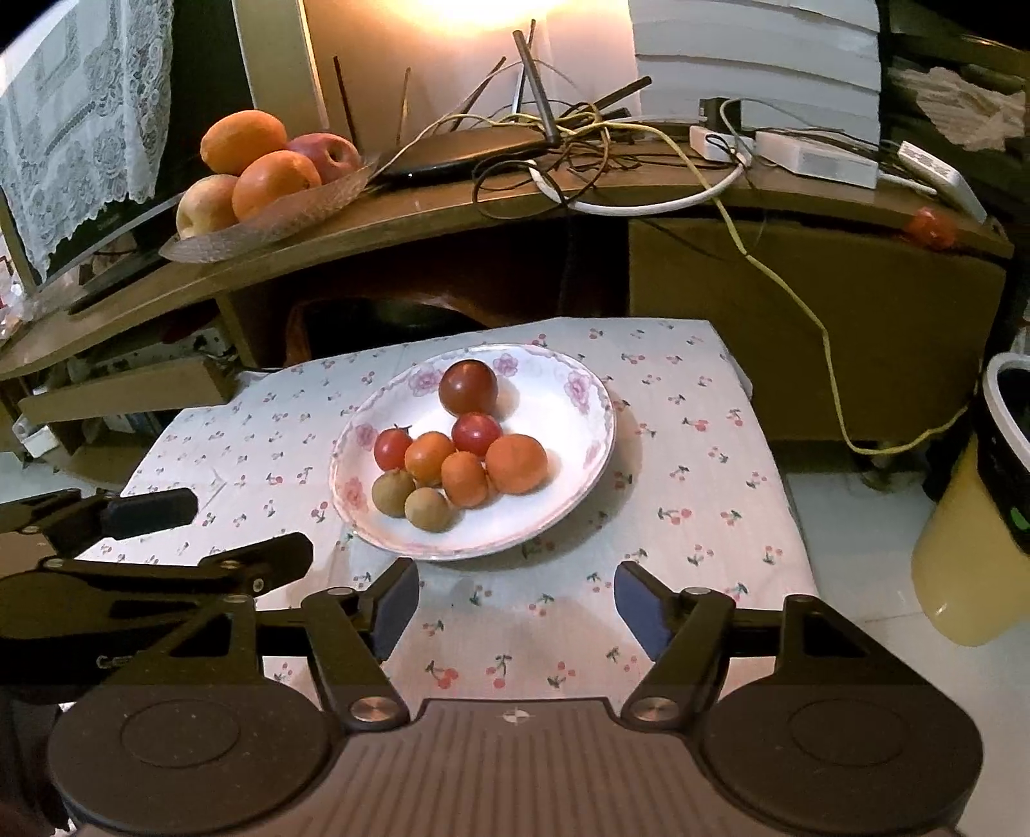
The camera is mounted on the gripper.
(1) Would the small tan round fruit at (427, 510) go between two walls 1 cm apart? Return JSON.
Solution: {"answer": false}
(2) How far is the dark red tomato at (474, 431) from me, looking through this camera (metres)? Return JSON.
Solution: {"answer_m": 0.289}
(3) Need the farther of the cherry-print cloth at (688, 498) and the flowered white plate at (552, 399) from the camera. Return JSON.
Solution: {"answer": "flowered white plate"}
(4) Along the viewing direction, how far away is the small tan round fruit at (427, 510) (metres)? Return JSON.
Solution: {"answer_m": 0.265}
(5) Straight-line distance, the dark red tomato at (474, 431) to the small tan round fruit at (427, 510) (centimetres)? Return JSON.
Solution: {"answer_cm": 5.7}
